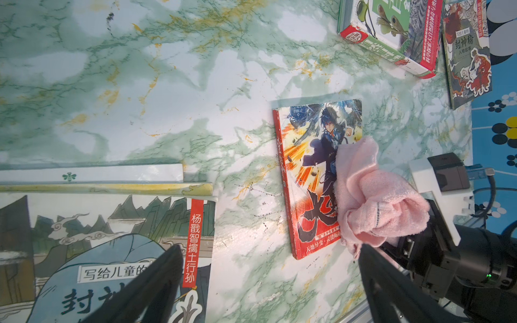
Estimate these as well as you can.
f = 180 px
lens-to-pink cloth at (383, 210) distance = 20.8 centimeters
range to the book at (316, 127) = 26.9 centimeters
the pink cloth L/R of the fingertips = right
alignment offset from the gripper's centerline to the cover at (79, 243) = 16.7 centimeters left, then 5.3 centimeters down
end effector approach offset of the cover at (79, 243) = 4.7 centimeters
